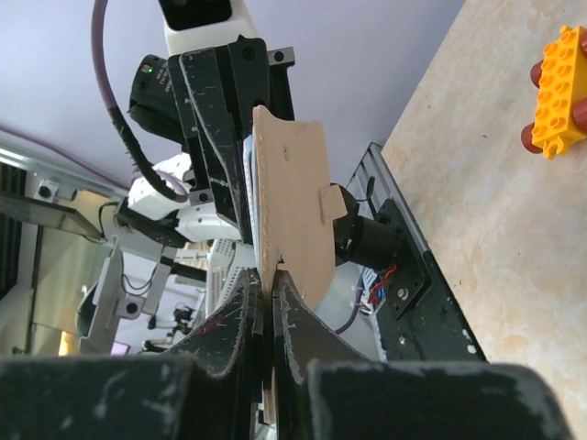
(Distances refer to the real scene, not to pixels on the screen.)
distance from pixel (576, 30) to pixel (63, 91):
30 in
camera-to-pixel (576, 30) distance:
13 in
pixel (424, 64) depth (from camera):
28 in
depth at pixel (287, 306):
4 in
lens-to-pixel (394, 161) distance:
26 in
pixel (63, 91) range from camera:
28 in
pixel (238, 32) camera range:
10 in
